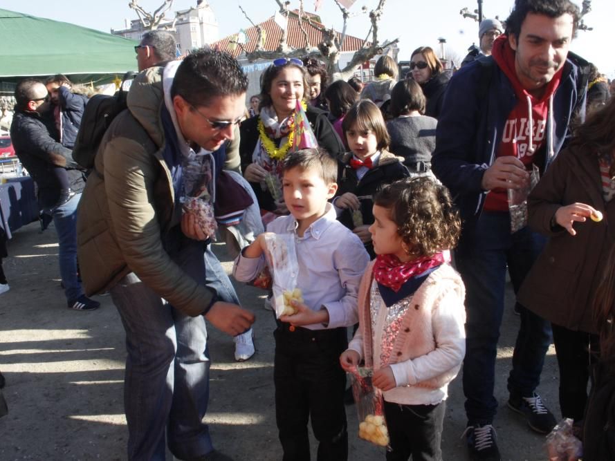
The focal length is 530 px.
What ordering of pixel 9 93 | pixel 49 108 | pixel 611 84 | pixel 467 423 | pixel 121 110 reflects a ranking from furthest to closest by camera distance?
pixel 611 84 > pixel 9 93 > pixel 49 108 > pixel 467 423 > pixel 121 110

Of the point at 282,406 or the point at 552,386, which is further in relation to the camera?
the point at 552,386

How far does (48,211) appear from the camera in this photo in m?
5.09

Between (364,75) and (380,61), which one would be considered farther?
(364,75)

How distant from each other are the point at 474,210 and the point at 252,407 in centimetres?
173

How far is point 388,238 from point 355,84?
22.9 ft

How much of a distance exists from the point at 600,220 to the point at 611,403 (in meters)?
0.88

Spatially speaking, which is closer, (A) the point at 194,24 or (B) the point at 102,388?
(B) the point at 102,388

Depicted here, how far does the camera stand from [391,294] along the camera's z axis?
1.98m

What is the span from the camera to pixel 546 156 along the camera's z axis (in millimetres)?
2485

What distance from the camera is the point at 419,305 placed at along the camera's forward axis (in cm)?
192

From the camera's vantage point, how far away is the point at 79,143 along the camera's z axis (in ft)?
7.09

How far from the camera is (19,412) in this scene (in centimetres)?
320

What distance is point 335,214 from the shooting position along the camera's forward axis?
2.31 meters

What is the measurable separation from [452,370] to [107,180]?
1.47m

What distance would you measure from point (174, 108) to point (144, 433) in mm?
1435

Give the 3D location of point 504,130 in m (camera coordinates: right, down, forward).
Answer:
(0.92, -0.47, 2.48)

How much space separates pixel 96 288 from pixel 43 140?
133 inches

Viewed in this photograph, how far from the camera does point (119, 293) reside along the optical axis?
7.25 feet

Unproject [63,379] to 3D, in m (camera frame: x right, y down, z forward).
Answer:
(-1.66, 1.02, 3.60)

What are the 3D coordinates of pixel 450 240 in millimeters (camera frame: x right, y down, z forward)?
(533, 36, 1990)

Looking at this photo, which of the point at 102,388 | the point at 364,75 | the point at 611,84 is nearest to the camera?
the point at 102,388

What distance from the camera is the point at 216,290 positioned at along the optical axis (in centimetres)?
260
